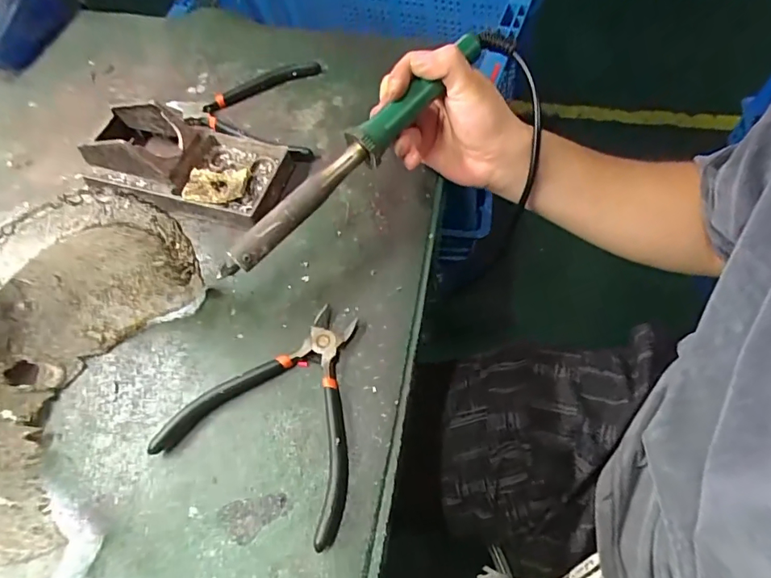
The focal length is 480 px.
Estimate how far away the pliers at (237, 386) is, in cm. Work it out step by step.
Opposite edges: (147, 453), (357, 319)
Actual span across the view ≈ 16.6 cm
Span in pixels = √((357 - 147)² + (453 - 319)²) = 249 px
Distance from the camera = focal length · actual span / span in pixels = 480 · 16.6 / 249 = 32.0 cm
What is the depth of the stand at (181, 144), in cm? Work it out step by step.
Opposite edges: (78, 147), (313, 157)
Actual span across the view ≈ 19.7 cm
Span in pixels = √((313 - 78)² + (157 - 147)²) = 235 px
Distance from the camera = focal length · actual span / span in pixels = 480 · 19.7 / 235 = 40.2 cm
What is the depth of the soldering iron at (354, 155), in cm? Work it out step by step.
Opposite edges: (231, 274), (475, 33)
Actual span across the view ≈ 24.9 cm
Span in pixels = √((475 - 231)² + (274 - 33)²) = 343 px
Distance from the camera = focal length · actual span / span in pixels = 480 · 24.9 / 343 = 34.8 cm
